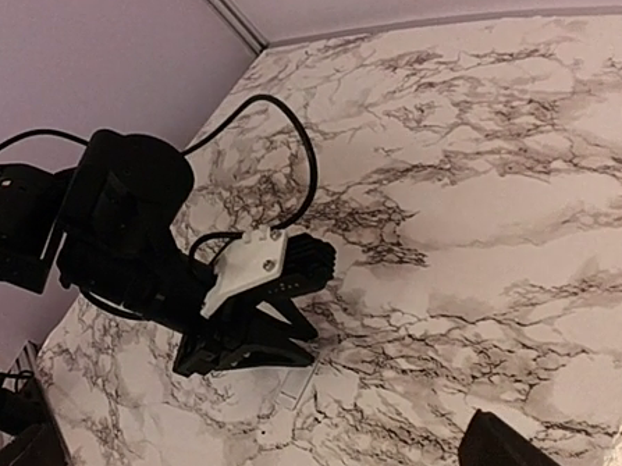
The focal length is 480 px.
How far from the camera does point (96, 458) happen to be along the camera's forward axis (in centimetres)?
46.6

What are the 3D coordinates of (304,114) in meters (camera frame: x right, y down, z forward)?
(-0.008, -0.158, 0.630)

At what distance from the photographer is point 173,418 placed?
44.1 cm

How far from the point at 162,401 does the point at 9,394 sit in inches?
10.84

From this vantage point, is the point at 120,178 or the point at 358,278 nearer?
the point at 120,178

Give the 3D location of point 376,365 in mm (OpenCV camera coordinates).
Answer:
(51, 100, 354)

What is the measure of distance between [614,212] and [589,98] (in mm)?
123

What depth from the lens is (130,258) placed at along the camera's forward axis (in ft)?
0.955

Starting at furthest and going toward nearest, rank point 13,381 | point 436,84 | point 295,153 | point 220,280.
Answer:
point 13,381
point 295,153
point 436,84
point 220,280

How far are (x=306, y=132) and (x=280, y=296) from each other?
34.1 centimetres

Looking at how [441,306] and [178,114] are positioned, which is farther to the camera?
[178,114]

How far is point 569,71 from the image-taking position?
39.5 centimetres

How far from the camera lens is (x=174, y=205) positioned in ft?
0.889

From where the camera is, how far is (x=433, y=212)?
1.339ft

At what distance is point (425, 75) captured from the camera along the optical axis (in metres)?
0.523

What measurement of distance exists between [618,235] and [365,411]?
220 mm

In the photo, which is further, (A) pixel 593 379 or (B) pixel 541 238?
(B) pixel 541 238

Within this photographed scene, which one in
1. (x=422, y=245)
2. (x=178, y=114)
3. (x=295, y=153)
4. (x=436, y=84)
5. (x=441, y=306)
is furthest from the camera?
(x=178, y=114)

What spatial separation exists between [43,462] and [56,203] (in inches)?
9.44

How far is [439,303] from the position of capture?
354mm

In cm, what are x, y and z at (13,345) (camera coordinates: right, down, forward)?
(-52.6, 20.9, 72.6)

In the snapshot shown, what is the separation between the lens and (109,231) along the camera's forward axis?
0.271 metres

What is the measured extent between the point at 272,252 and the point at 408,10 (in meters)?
0.485
